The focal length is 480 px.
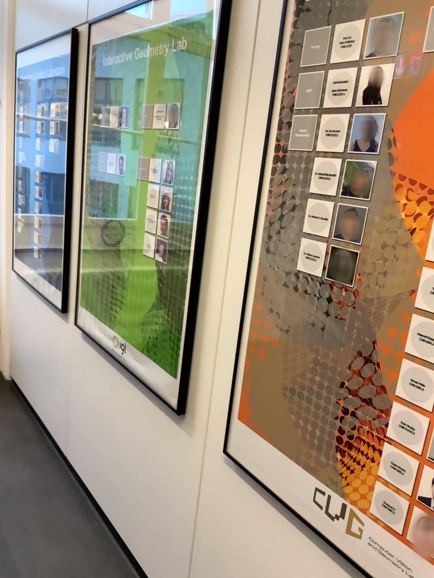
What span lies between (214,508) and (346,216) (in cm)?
99

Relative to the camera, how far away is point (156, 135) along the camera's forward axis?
160 cm

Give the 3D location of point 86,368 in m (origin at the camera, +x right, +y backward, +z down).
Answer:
(-0.61, -2.25, 0.40)

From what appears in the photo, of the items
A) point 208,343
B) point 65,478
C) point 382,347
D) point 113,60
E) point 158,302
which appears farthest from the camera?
point 65,478

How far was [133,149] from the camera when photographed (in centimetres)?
173

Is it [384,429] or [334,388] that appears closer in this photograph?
[384,429]

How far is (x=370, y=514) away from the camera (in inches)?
38.7

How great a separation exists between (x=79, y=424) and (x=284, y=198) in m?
1.75

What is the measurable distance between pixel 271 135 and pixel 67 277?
1439 millimetres

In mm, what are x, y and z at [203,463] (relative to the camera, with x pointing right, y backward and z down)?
(-40, -1502, 561)

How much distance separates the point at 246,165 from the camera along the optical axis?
128 cm

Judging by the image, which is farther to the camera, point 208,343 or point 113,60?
point 113,60

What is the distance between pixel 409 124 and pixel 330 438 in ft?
2.18

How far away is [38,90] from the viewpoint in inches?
99.1

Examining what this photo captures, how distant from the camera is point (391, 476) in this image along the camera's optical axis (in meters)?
0.94

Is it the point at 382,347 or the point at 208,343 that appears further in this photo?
the point at 208,343

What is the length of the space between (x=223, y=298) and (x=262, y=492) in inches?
20.8

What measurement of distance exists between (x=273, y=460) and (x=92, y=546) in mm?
1267

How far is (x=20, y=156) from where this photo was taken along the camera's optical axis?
2852mm

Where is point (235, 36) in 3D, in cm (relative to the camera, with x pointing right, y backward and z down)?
(5, -128, -65)

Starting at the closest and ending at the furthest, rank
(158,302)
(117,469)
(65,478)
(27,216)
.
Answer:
1. (158,302)
2. (117,469)
3. (65,478)
4. (27,216)

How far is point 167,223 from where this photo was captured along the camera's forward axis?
5.15 ft

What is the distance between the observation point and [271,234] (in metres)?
1.19
